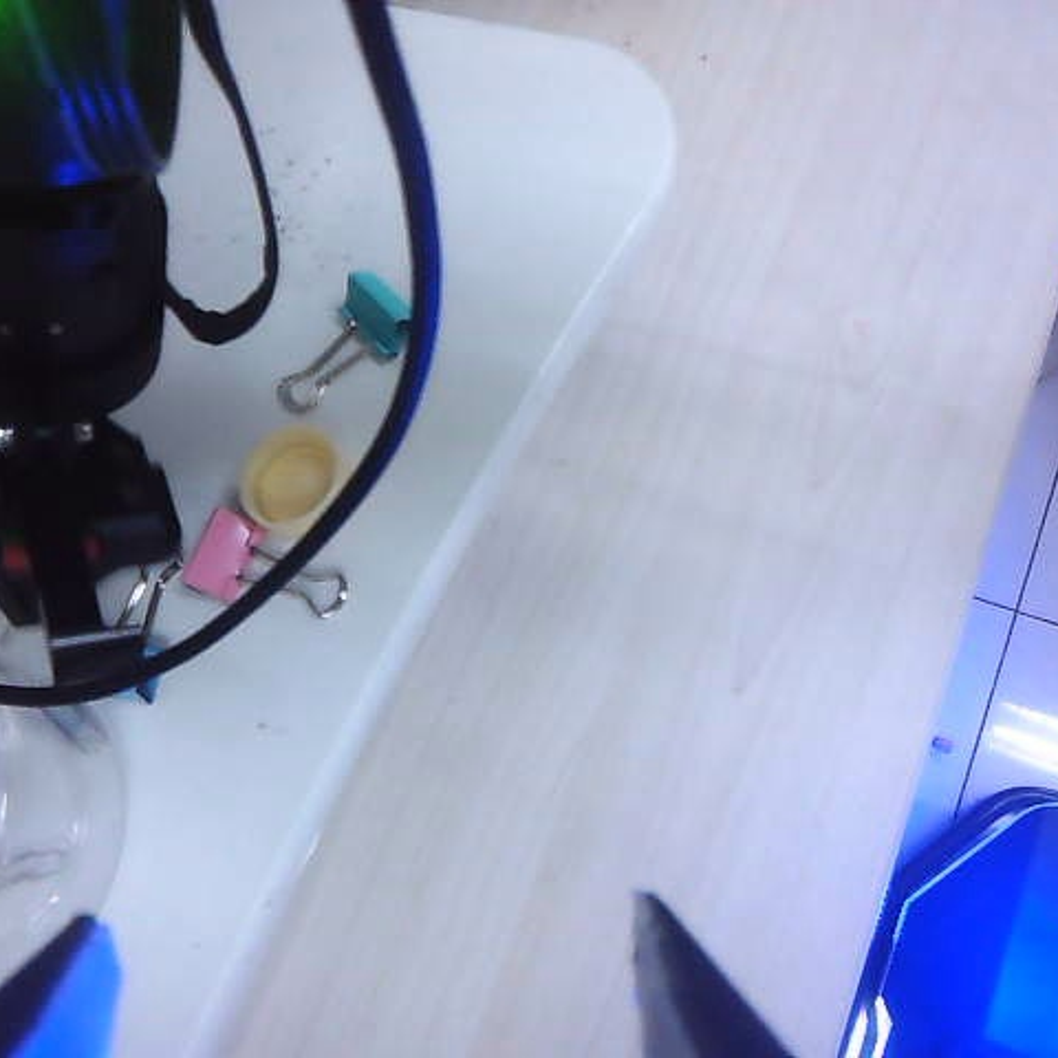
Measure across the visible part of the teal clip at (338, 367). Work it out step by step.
Actual size ≈ 4.8 cm
Edges: (310, 411), (391, 288)
Apparent size = sqrt((391 - 310)^2 + (411 - 288)^2) = 147 px
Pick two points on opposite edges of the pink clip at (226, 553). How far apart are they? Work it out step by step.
Actual size ≈ 2.5 cm
Edges: (207, 593), (244, 518)
Apparent size = sqrt((244 - 207)^2 + (593 - 518)^2) = 84 px
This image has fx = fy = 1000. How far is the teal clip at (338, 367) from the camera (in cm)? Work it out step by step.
Distance = focal length * actual size / apparent size = 1000 * 4.8 / 147 = 32.7 cm
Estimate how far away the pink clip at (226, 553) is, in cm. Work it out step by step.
Distance = focal length * actual size / apparent size = 1000 * 2.5 / 84 = 29.8 cm
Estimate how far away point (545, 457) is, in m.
0.37
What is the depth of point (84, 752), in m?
0.30
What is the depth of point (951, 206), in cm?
37.0
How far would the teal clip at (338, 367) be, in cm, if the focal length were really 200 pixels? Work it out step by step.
Distance = focal length * actual size / apparent size = 200 * 4.8 / 147 = 6.5 cm
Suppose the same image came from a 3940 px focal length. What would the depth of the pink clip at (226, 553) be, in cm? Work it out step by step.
Distance = focal length * actual size / apparent size = 3940 * 2.5 / 84 = 117.3 cm
